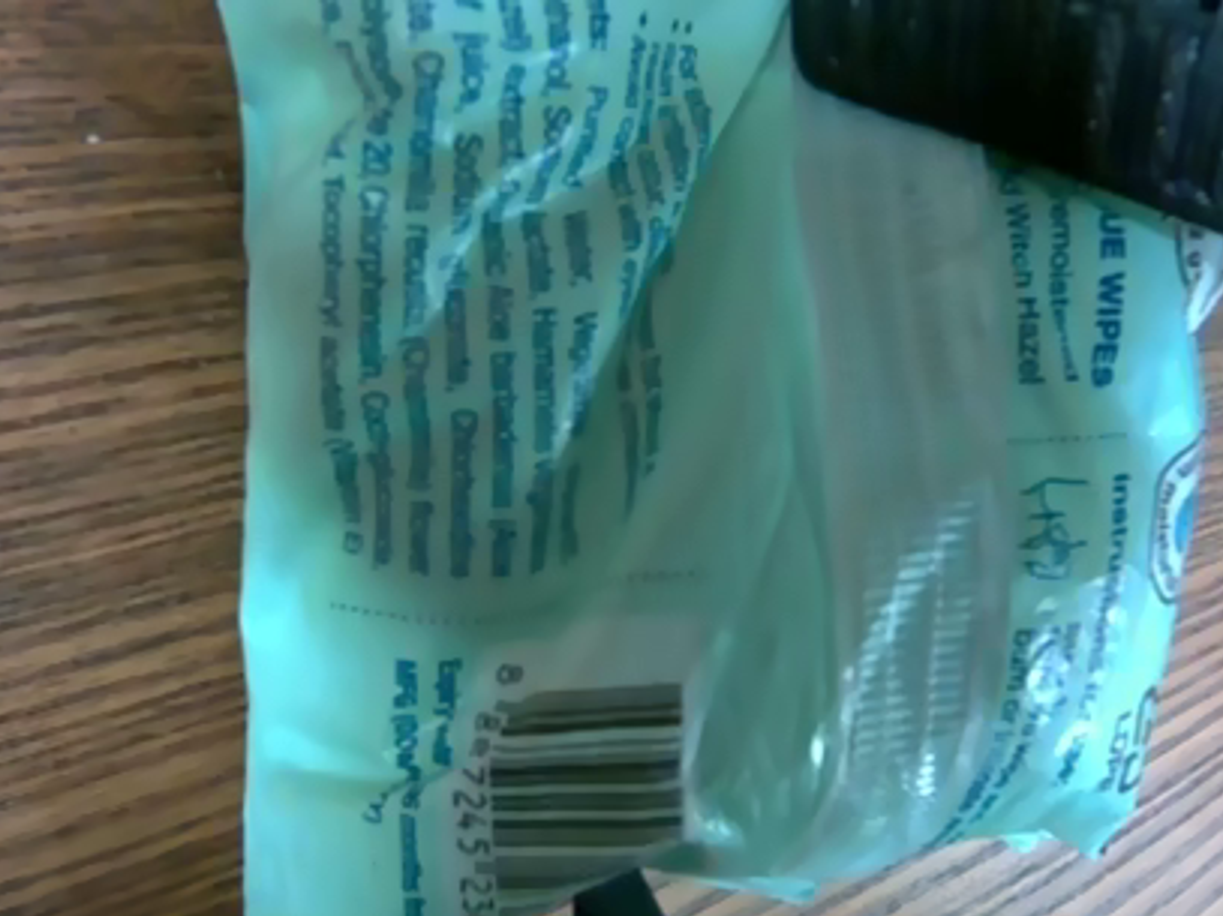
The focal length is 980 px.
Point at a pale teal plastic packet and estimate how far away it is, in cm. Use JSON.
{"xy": [725, 421], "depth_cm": 6.4}
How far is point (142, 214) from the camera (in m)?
0.069
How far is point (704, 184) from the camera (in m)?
0.064
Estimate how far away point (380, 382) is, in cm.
6.3
